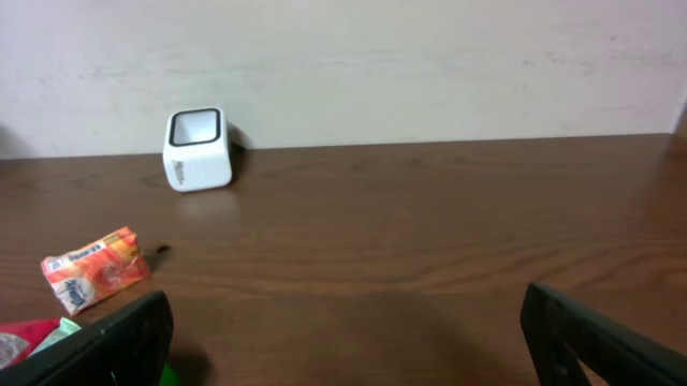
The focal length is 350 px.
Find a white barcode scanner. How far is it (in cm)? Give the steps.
Location: (196, 139)
Endpoints: (163, 154), (229, 145)
Apparent span = √((229 − 163)² + (154 − 145)²) = 67 px
True span ≈ 8.7 cm
Distance from the camera = focal length × true span ÷ apparent span = 350 × 8.7 ÷ 67 = 45.4 cm
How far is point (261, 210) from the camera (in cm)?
44.2
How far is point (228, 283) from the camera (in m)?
0.33
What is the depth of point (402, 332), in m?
0.28
